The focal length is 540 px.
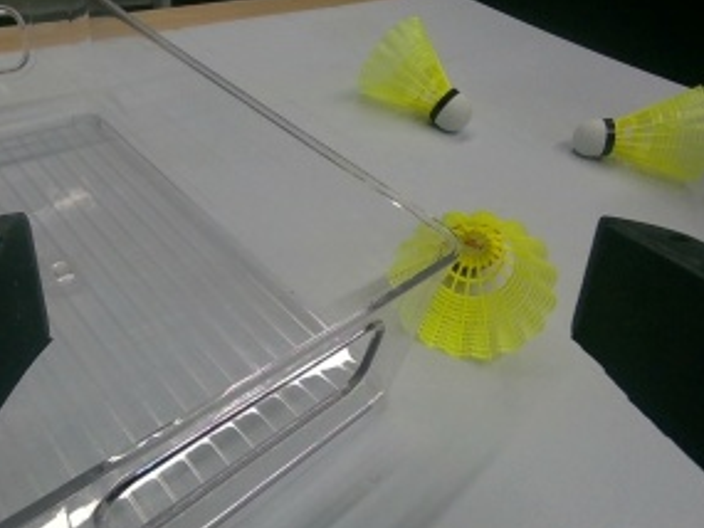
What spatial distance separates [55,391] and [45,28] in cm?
27.3

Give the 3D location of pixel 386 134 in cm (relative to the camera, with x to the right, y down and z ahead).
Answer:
(3.2, -12.8, 54.1)

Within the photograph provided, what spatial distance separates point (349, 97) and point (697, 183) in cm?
35.3

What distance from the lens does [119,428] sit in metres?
0.24

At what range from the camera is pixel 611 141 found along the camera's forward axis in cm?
54.3

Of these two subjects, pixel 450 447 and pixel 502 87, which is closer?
pixel 450 447

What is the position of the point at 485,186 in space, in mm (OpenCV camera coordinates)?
(117, -70, 499)

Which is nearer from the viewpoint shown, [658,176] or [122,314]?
[122,314]

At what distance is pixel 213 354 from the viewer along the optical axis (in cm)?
30.8

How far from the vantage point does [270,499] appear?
0.858ft

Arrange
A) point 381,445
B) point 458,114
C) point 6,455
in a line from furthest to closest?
point 458,114 → point 381,445 → point 6,455

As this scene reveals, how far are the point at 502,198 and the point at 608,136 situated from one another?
5.43 inches

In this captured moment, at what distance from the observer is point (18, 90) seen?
0.39m

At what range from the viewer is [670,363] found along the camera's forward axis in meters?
0.08

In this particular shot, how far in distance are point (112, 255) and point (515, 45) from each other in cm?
67.2

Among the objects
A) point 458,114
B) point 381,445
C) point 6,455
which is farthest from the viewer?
point 458,114

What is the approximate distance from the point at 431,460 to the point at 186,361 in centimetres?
14.4

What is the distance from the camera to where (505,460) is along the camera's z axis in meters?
0.30

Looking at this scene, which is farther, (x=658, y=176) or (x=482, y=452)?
(x=658, y=176)

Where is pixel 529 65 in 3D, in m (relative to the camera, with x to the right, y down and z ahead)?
(0.233, -0.265, 0.747)

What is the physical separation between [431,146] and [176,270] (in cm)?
29.4

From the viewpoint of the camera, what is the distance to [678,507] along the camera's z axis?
0.30 meters

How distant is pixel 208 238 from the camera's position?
0.38m
